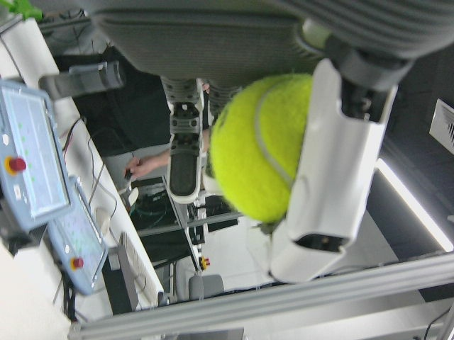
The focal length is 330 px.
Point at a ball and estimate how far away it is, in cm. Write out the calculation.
Position in the image: (257, 134)
Edges: (243, 213), (268, 77)
Apparent span = sqrt((268 - 243)**2 + (213 - 77)**2) = 138 px
Actual span ~ 4.2 cm
Distance = focal length * actual span / apparent span = 330 * 4.2 / 138 = 10.0 cm
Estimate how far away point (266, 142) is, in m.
0.09
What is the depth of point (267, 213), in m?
0.10
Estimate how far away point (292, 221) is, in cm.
8.5
